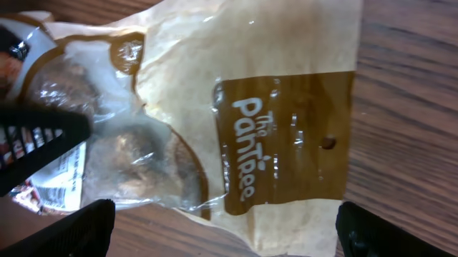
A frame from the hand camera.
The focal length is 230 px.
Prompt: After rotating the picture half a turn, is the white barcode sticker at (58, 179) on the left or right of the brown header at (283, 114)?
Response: Right

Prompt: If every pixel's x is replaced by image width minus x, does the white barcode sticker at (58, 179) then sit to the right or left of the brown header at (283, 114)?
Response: Right

